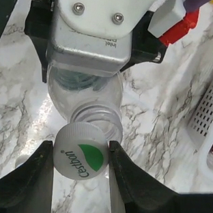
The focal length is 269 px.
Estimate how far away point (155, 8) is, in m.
0.394
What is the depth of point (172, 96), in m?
0.443
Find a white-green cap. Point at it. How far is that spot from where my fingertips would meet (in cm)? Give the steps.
Where the fingertips would meet: at (82, 146), depth ≈ 14.9 cm
White-green cap: at (79, 161), depth ≈ 14.5 cm
Forward = object depth − fingertip depth = 14.5 − 14.9 = -0.4 cm
Right of the fingertips ≈ -0.1 cm
Down from the fingertips ≈ 0.7 cm
Straight-line distance = √(forward² + right² + down²) = √((-0.4)² + (-0.1)² + 0.7²) = 0.8 cm
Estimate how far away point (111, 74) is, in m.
0.148
